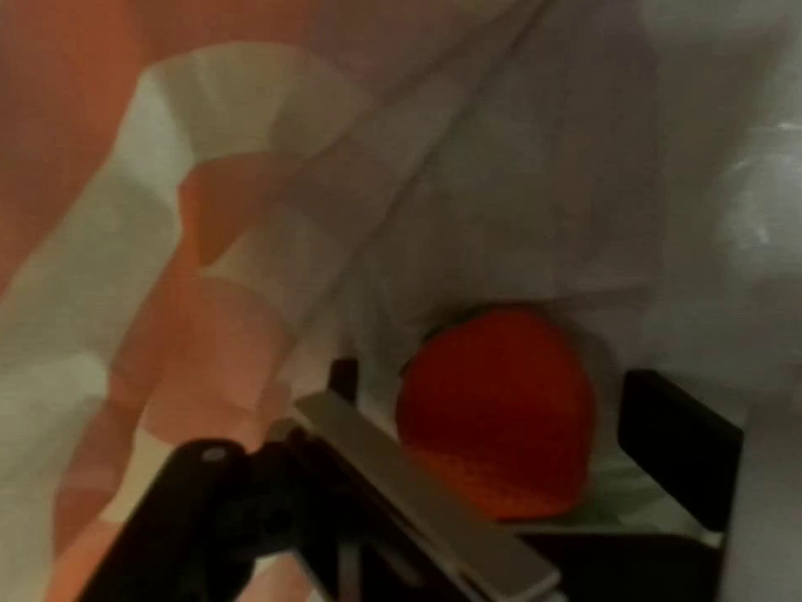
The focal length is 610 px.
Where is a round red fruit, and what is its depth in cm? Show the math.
Position in the image: (497, 409)
Edges: (395, 412), (596, 412)
Span in pixels = 596 - 395 = 201 px
Actual span: about 4.6 cm
Distance from the camera = focal length * actual span / span in pixels = 610 * 4.6 / 201 = 14.0 cm
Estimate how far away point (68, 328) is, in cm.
16.0
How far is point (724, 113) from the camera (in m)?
0.12
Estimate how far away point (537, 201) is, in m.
0.14
